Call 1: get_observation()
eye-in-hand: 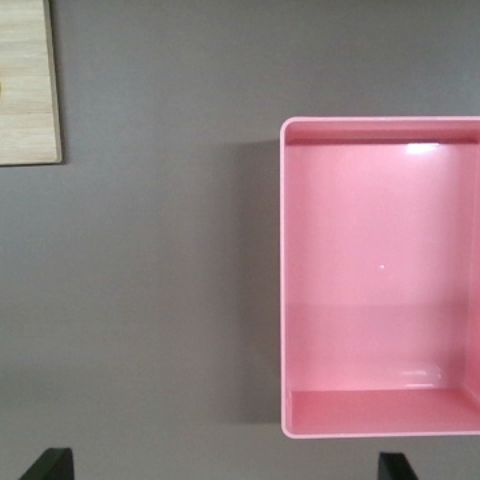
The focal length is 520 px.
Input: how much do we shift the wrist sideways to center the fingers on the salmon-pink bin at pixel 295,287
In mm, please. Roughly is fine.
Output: 51 mm right.
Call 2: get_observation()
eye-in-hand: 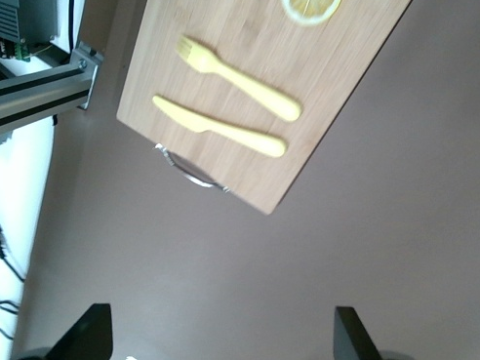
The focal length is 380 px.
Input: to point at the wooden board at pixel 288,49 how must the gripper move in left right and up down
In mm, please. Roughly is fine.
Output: Just 51 mm right and 163 mm up.
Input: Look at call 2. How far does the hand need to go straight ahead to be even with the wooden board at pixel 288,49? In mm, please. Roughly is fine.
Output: About 244 mm.
